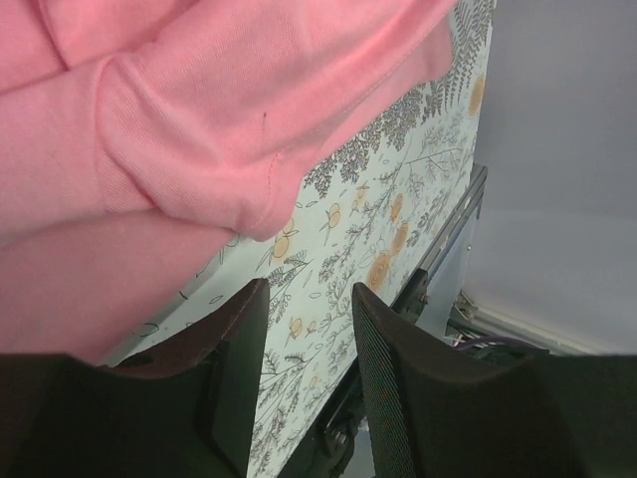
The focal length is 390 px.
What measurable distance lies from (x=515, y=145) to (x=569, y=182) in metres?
0.076

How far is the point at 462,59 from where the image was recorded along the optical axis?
0.318 m

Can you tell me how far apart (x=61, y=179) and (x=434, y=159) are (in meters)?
0.311

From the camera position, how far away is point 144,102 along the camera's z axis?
3.53 inches

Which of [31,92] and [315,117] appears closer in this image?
[31,92]

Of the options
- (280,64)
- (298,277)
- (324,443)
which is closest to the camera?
(280,64)

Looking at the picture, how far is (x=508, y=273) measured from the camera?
1.980 ft

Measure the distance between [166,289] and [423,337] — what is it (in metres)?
0.087

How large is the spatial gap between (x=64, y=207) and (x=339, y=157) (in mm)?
148

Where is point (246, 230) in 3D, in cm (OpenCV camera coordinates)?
(-2.4, -0.5, 14.6)

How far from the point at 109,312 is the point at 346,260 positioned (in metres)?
0.163

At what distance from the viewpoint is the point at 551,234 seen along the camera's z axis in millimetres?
516

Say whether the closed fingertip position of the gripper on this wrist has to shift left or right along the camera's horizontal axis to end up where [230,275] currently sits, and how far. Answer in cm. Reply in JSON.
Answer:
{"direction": "left", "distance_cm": 3.3}

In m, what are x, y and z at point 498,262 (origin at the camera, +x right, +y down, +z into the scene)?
(0.290, 0.030, 0.600)

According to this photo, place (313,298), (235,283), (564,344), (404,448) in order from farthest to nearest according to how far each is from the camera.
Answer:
(564,344)
(313,298)
(235,283)
(404,448)

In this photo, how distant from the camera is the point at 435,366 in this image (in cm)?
7.2

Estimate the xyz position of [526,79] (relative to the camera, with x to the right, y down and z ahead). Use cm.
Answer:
(22.6, -17.1, 40.5)

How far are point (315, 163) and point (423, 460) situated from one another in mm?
132

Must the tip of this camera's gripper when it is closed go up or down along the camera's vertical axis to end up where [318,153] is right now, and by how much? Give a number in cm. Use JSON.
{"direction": "up", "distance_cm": 5.6}

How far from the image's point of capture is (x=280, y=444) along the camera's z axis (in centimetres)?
26.4

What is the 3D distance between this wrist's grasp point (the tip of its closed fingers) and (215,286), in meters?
0.039

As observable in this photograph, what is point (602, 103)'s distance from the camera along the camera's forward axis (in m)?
0.383

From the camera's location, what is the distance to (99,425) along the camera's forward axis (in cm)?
4.0

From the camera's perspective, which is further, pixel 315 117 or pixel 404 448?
pixel 315 117

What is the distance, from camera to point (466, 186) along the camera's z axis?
46.9 centimetres

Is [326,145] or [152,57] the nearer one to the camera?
[152,57]

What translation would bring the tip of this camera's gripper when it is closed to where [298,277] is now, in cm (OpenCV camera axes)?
(-0.5, 0.1, 6.4)
